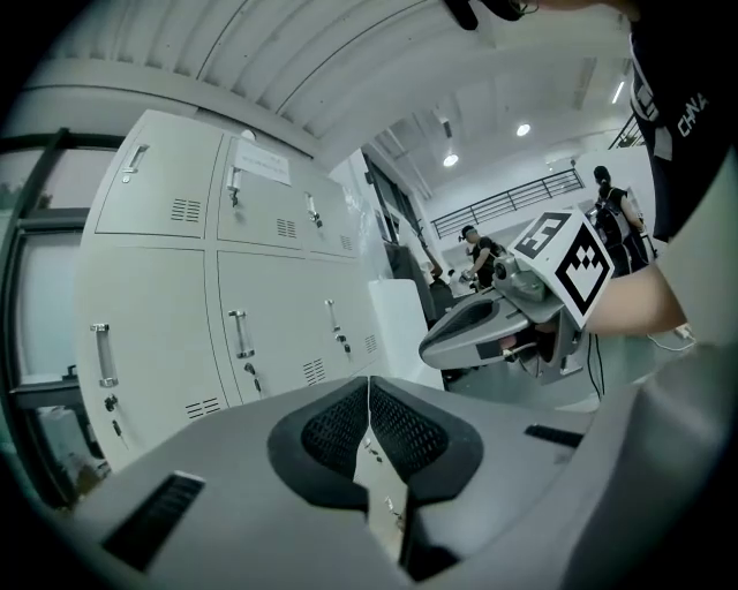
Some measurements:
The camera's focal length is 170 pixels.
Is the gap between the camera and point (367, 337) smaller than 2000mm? Yes
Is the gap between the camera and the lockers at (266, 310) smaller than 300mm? No
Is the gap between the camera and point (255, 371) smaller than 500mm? Yes
